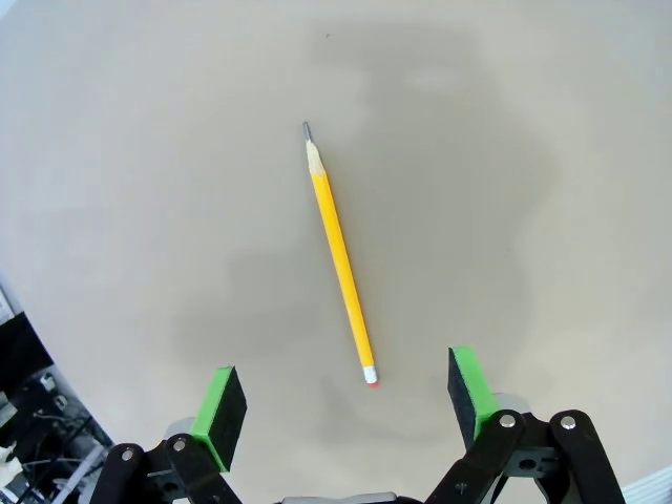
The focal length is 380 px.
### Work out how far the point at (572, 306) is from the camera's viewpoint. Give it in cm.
19.4

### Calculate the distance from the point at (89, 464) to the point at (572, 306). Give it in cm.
254.7

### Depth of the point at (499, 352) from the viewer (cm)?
21.4

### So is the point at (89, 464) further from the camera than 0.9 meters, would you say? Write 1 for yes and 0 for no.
1

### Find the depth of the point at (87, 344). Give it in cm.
27.8

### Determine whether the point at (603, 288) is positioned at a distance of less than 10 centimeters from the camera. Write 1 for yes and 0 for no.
0

